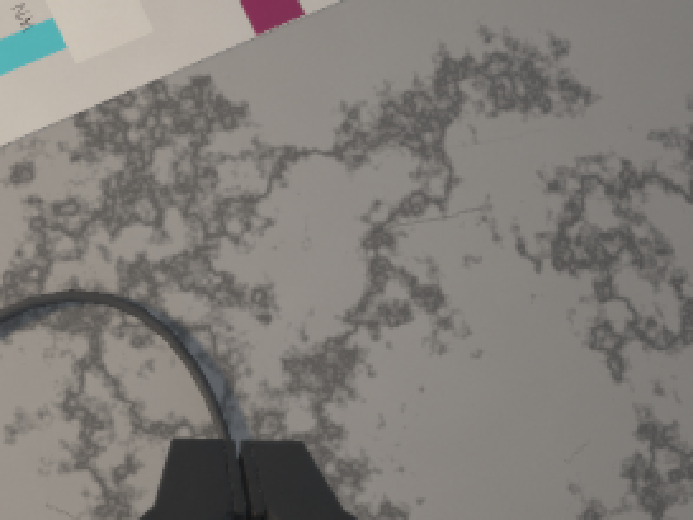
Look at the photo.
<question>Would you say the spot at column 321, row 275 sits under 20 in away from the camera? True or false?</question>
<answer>True.</answer>
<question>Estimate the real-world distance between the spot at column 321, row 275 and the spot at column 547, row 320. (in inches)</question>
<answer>Straight line: 2.6 in.</answer>
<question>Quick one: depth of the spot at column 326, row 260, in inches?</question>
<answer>8.6 in, roughly.</answer>
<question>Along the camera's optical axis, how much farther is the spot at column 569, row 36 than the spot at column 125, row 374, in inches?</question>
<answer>By about 2.2 in.</answer>
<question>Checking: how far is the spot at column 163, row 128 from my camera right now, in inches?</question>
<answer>8.3 in or so.</answer>
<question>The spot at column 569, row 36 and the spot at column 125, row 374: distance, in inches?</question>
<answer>Around 6.3 in, point to point.</answer>
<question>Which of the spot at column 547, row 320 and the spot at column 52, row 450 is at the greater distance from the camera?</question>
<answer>I'd go with the spot at column 547, row 320.</answer>
